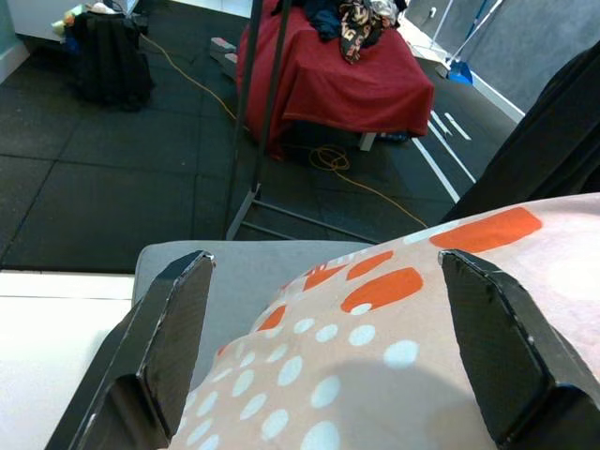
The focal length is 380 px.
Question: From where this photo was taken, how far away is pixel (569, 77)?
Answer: 24.2 in.

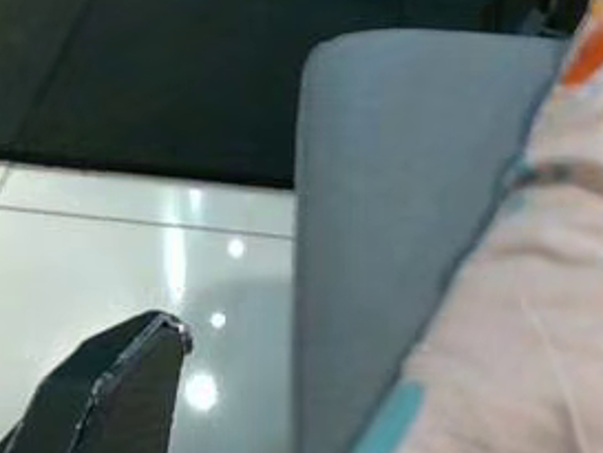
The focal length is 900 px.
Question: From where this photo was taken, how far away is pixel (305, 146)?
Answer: 26.3 in.

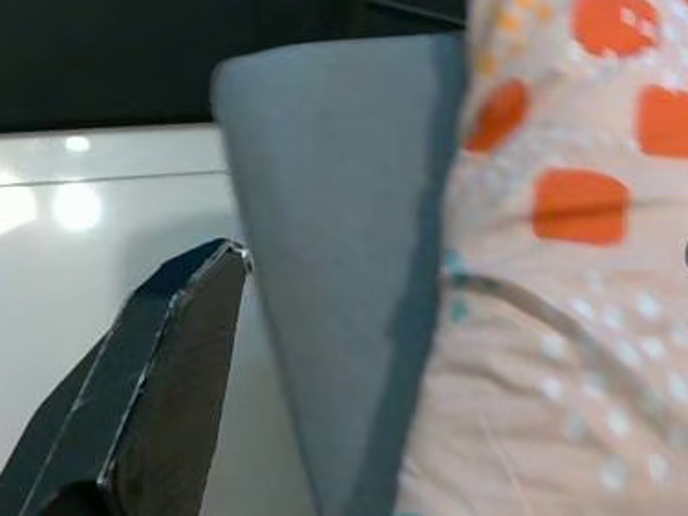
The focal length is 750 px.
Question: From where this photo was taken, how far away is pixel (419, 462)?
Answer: 16.8 in.

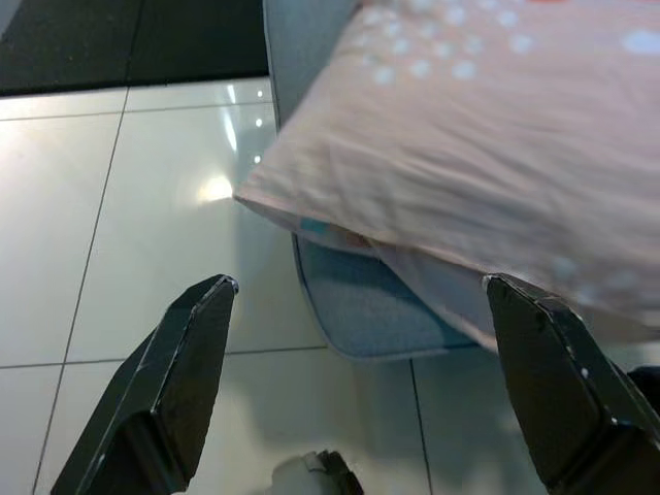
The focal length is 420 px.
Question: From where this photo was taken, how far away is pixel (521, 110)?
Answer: 11.3 in.

